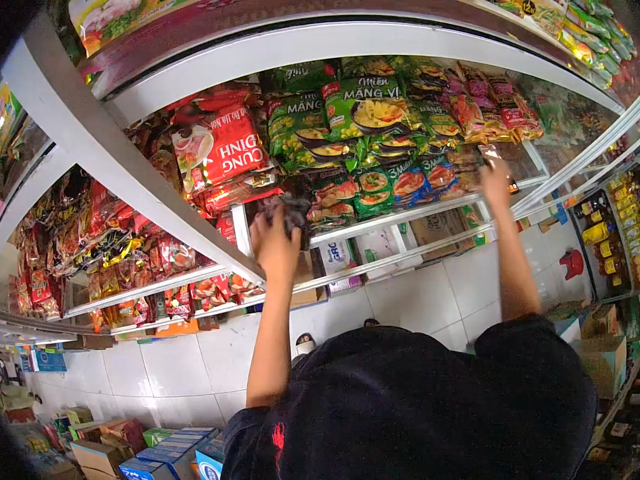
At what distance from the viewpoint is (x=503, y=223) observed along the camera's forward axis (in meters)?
0.344

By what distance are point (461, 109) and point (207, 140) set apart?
0.515m

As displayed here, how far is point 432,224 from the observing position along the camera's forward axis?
3.287 ft

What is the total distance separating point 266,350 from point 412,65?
1.867 feet

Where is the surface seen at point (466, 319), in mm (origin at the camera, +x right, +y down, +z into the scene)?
(842, 464, 1192)

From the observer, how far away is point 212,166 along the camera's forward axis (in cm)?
35.1

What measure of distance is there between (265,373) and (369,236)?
763mm

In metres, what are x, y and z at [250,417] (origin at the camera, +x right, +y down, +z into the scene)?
(-0.100, 0.241, 0.264)

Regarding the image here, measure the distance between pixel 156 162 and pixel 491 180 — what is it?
59.8 centimetres

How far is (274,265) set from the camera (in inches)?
15.26

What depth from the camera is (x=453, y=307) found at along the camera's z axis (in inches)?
47.41

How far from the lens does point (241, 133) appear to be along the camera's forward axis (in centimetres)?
34.3

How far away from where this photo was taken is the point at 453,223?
1.010 meters

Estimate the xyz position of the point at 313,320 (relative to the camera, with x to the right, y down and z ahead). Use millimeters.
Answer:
(-43, 455, 1342)

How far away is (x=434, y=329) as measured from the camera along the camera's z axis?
47.14 inches

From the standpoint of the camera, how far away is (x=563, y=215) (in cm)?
114.5

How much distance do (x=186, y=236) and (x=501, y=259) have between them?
462 millimetres
